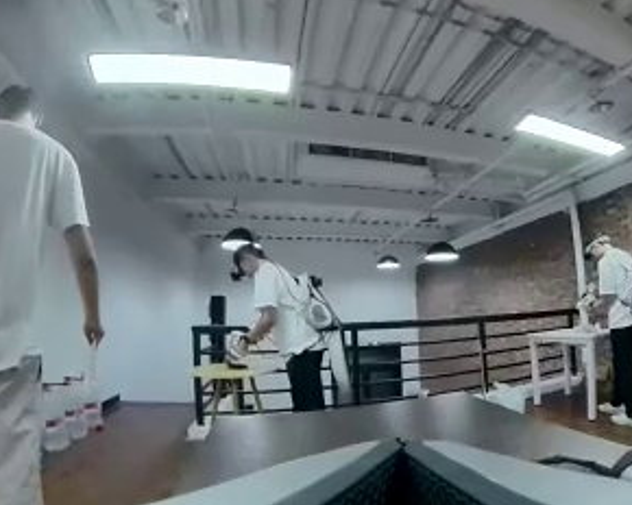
The spot at x=598, y=233: how much farther than the spot at x=620, y=277? No need to be exact. Say it as you would aloud.
Answer:
one hundred thirty-seven centimetres
How do the spot at x=375, y=238 and the spot at x=487, y=25 compare, which is closer to the camera?
Answer:
the spot at x=487, y=25
Distance between the spot at x=556, y=81 and the spot at x=452, y=16 please
No need to be exact. Say it as you would aloud.
Answer:
one hundred twenty-eight centimetres
Depth reading at the spot at x=452, y=16? No need to be exact. Say it as you would aloud.
Answer:
one hundred ninety-one centimetres
Find the depth of the spot at x=556, y=81. No need to be exact. Say it as you would aloud.
Answer:
two hundred twenty-nine centimetres
Tell me the distance from the viewpoint to the spot at x=478, y=96. No need to be exact. Say it as you would aloud.
Answer:
two hundred seventy-five centimetres
